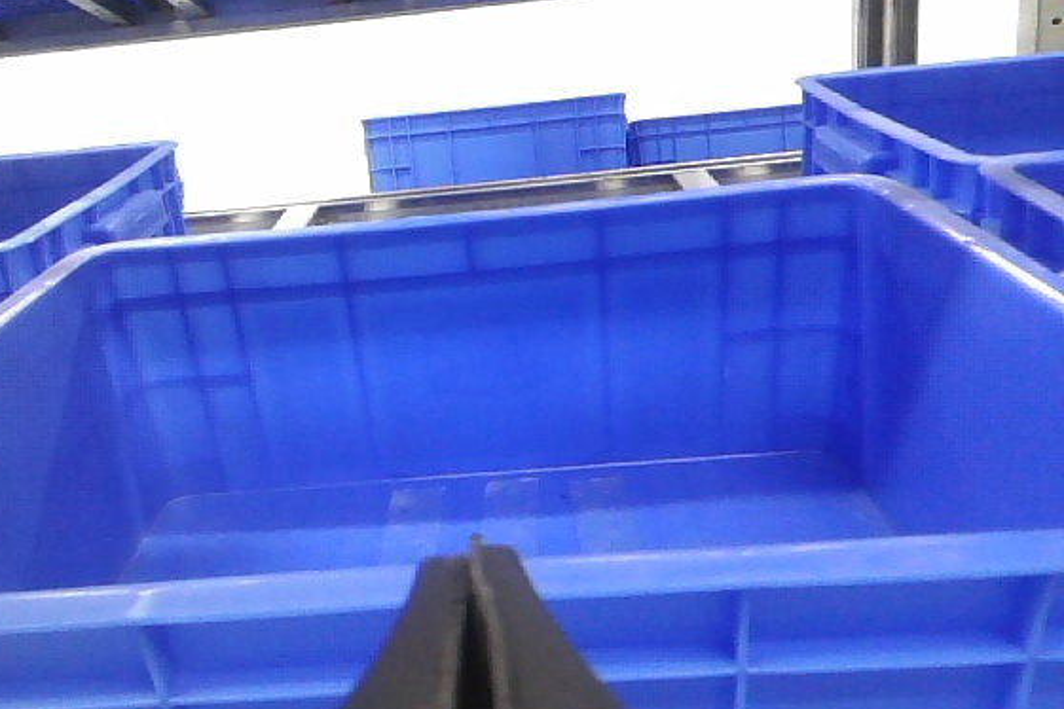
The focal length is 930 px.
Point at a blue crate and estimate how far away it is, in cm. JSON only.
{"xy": [577, 133], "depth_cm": 150.1}
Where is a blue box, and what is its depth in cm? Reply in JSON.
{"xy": [750, 416], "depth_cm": 53.5}
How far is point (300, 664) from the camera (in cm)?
22.6
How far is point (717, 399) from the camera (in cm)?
53.1
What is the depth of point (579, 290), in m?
0.51
